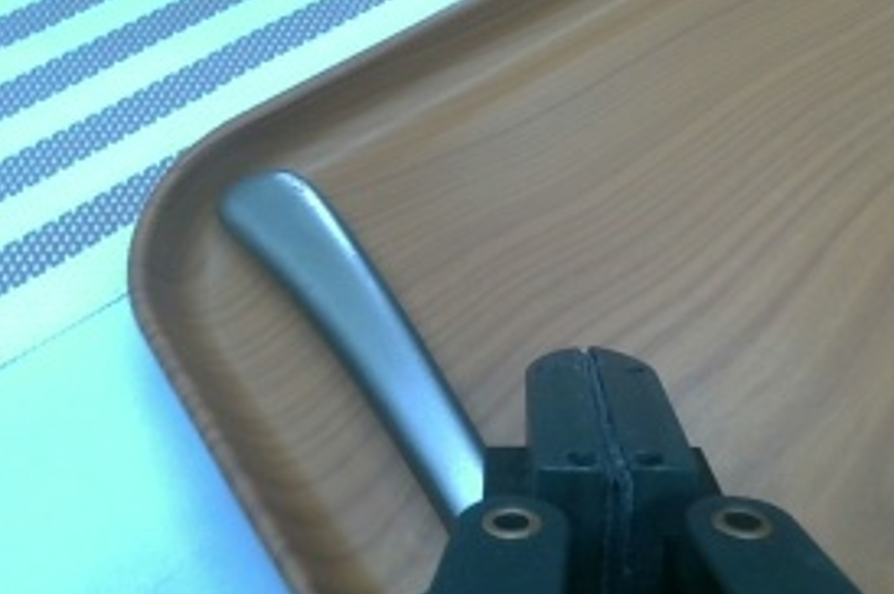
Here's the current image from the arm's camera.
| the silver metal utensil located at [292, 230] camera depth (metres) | 0.129 |
